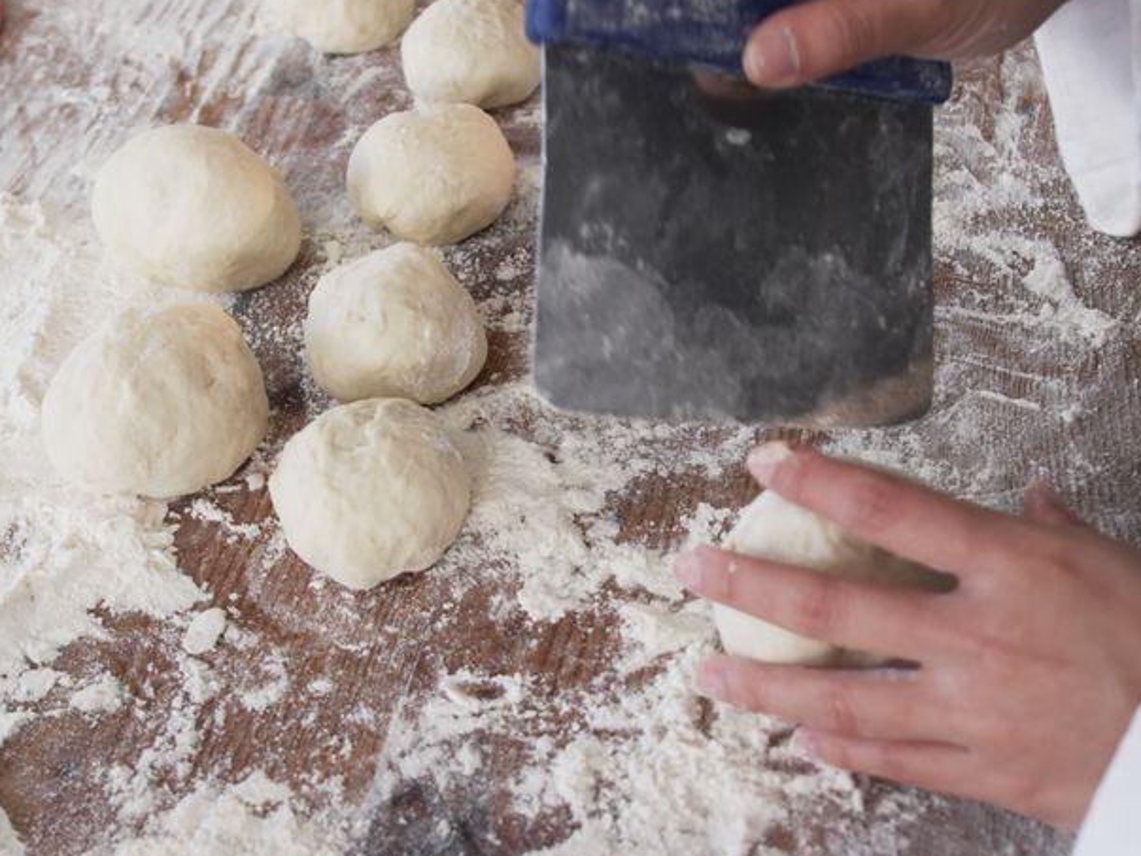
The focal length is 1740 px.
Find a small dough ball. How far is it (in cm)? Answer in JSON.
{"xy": [811, 554], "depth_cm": 50.3}
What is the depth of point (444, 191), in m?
0.658
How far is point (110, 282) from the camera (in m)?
0.681
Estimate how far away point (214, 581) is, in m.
0.583
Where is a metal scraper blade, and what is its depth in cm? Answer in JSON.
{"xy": [730, 248], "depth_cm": 52.4}
